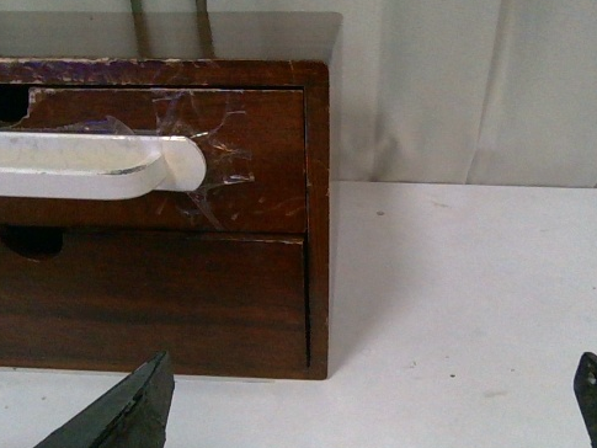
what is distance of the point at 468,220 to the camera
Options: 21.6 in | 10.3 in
21.6 in
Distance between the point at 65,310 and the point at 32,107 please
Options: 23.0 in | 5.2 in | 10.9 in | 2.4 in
5.2 in
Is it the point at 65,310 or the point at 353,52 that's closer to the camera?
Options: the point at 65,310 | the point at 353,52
the point at 65,310
